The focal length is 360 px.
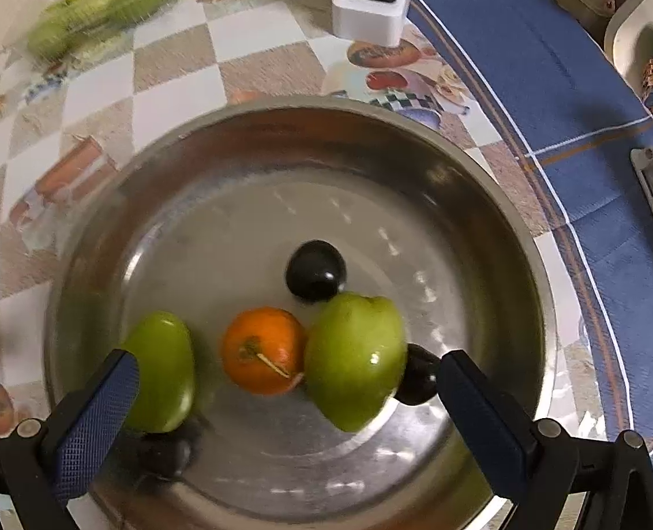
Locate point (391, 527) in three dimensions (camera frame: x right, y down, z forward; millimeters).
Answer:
(34, 121, 129)

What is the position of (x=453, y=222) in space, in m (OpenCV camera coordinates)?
(0.063, -0.020, 0.165)

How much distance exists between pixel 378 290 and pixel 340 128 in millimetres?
82

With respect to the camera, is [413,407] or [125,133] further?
[125,133]

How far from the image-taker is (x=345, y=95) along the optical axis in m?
0.200

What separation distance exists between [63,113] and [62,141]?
33 mm

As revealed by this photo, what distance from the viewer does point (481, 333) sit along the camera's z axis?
0.158 meters

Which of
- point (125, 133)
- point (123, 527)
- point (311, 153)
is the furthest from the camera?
point (125, 133)

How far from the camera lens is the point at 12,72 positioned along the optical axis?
0.236m

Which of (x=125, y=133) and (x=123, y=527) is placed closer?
(x=123, y=527)

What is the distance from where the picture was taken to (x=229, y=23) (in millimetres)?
226

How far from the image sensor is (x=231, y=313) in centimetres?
16.7

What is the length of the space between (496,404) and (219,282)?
0.136 meters

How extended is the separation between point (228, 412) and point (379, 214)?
122 millimetres

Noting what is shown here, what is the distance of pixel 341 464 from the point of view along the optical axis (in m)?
0.148

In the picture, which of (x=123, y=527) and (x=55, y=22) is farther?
(x=55, y=22)

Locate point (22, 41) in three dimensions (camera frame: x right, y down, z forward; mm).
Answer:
(-280, -213, 188)

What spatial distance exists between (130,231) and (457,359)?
0.535 ft

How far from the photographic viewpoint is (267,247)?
0.175m

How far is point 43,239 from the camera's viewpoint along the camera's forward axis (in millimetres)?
179

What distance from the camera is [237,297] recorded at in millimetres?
169

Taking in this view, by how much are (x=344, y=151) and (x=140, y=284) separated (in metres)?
0.128

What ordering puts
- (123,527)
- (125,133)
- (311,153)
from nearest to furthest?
(123,527) < (311,153) < (125,133)
